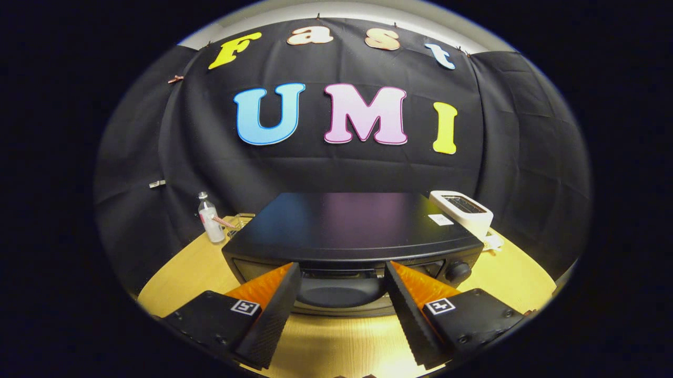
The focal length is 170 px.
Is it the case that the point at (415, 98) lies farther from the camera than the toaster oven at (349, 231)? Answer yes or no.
yes
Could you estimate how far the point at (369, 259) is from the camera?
around 15.4 centimetres
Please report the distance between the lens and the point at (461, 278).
around 15.1 centimetres
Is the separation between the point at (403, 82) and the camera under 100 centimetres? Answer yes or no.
yes
